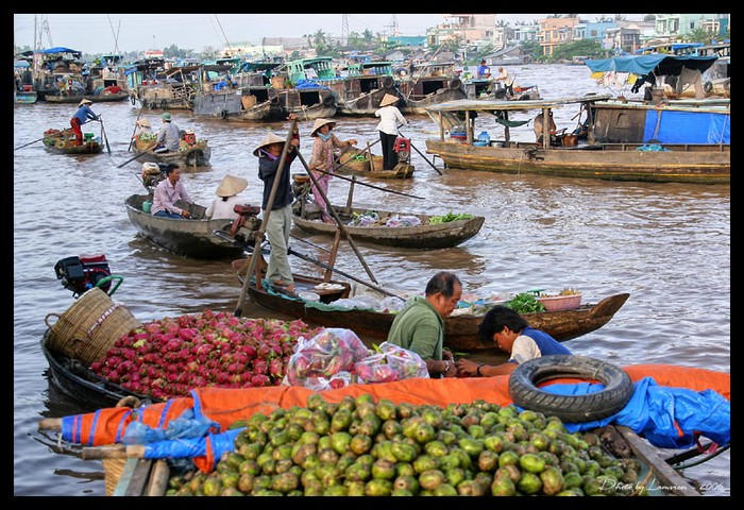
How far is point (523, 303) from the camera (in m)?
6.586
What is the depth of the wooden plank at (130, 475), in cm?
342.8
